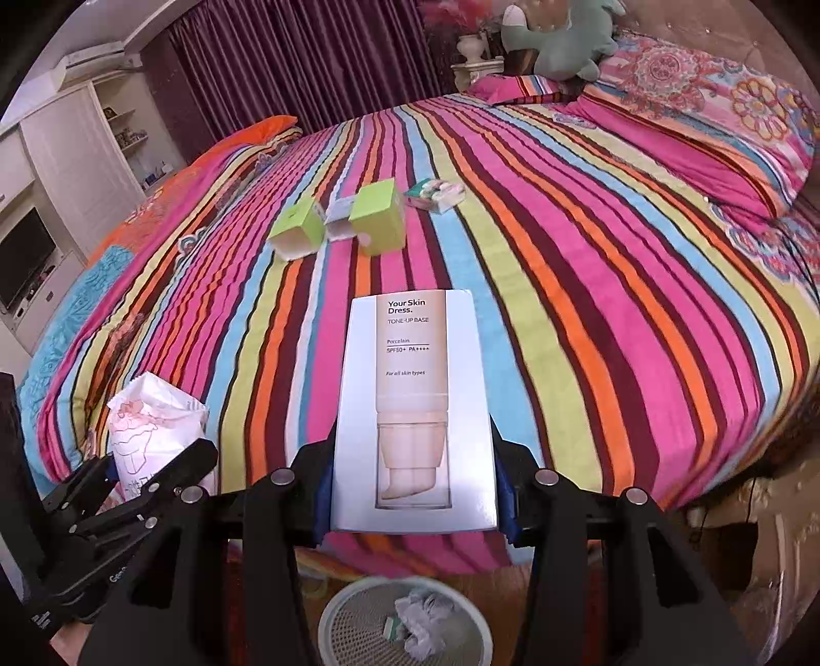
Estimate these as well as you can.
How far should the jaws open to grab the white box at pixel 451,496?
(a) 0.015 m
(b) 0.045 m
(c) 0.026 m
b

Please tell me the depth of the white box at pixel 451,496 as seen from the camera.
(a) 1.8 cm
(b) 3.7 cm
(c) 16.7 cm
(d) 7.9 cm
d

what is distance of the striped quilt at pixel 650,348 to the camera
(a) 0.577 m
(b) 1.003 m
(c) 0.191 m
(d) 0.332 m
c

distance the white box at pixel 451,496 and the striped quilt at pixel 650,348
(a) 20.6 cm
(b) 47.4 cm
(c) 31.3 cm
a

